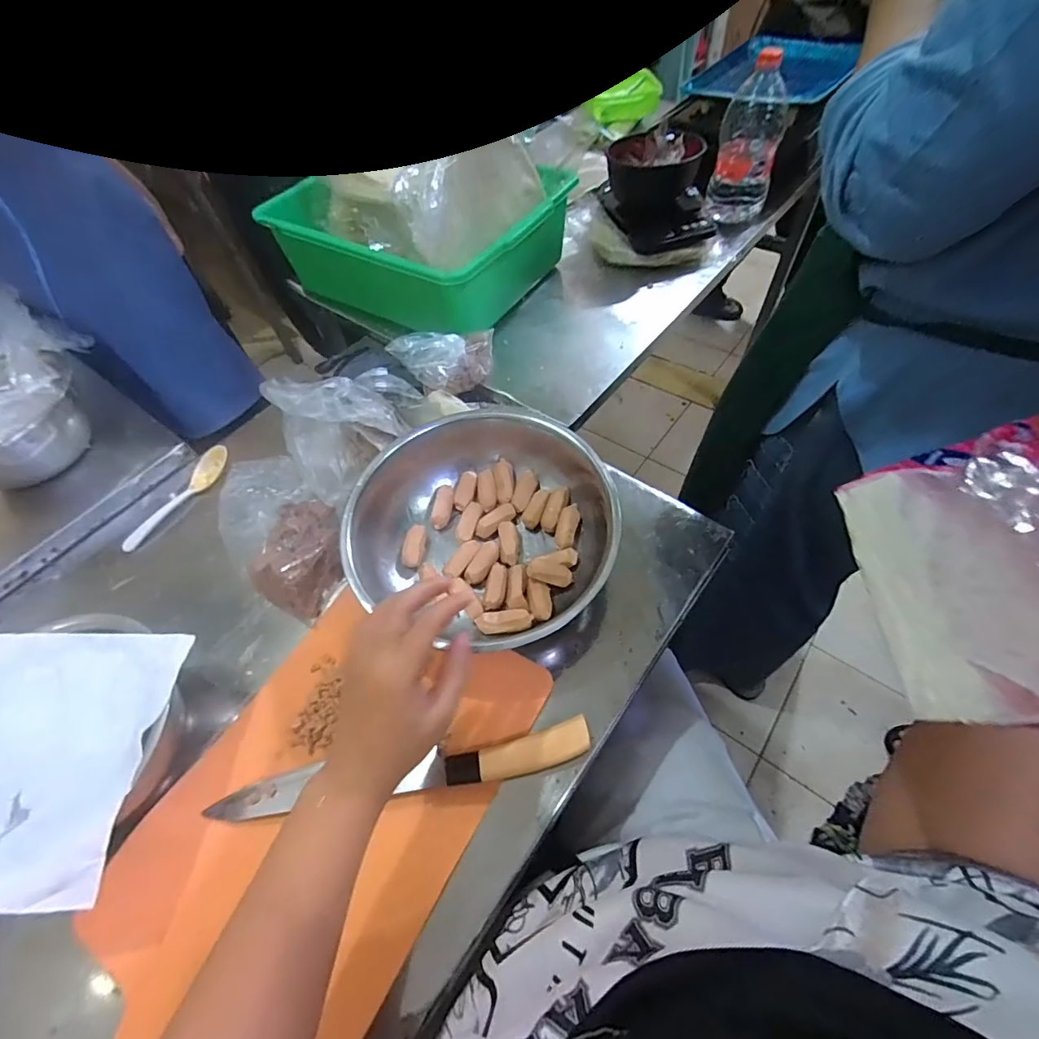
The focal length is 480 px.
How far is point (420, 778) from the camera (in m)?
0.393
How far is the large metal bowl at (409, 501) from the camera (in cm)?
49.6
